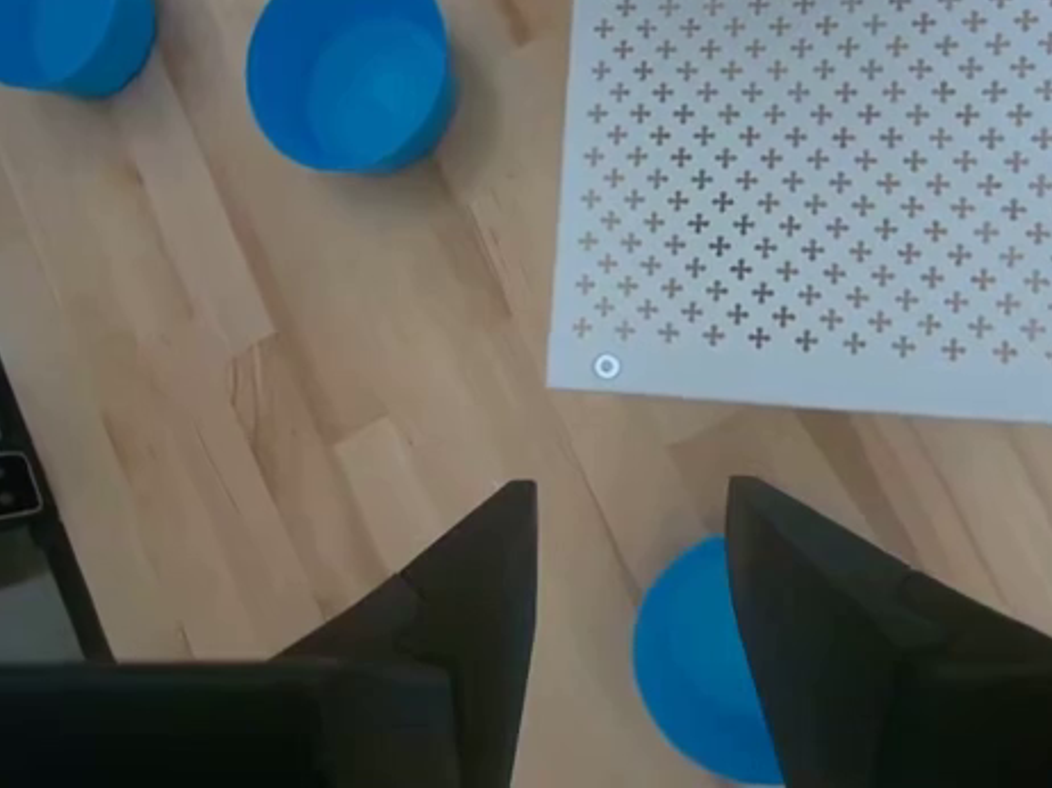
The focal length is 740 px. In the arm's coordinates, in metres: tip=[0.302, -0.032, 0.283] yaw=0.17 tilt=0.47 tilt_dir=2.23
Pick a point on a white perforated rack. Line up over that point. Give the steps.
White perforated rack: pixel (896, 210)
Where the gripper would land: (716, 445)
Offset right in the picture ≈ 0.067 m
Offset up in the picture ≈ 0.086 m
Picture right, in the arm's axes = (cos(yaw), sin(yaw)) = (cos(0.17), sin(0.17)) = (0.986, 0.169)
Picture up, in the arm's axes = (-sin(yaw), cos(yaw)) = (-0.169, 0.986)
Move = offset right × picture right + offset up × picture up = 0.067 × (0.986, 0.169) + 0.086 × (-0.169, 0.986) = (0.052, 0.096) m
Goal = tip + move = (0.302, -0.032) + (0.052, 0.096) = (0.354, 0.064) m
Length of the move = √(0.052² + 0.096²) = 0.109 m
Lined up already (within 0.02 m)? 0.109 ≥ 0.02, so no
